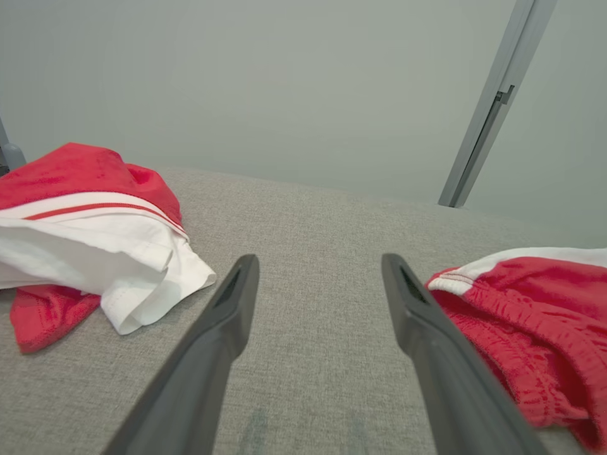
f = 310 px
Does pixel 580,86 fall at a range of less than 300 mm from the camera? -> nope
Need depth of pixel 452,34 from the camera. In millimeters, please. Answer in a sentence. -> Pixel 452,34 sits 502 mm from the camera.
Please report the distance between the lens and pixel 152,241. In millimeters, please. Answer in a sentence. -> Pixel 152,241 appears at a camera distance of 204 mm.
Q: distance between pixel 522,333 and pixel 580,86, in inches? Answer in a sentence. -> The actual distance between pixel 522,333 and pixel 580,86 is close to 24.7 in.
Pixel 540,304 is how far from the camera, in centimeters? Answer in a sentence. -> Pixel 540,304 lies at roughly 17.6 cm from the camera.
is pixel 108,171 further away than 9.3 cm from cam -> yep
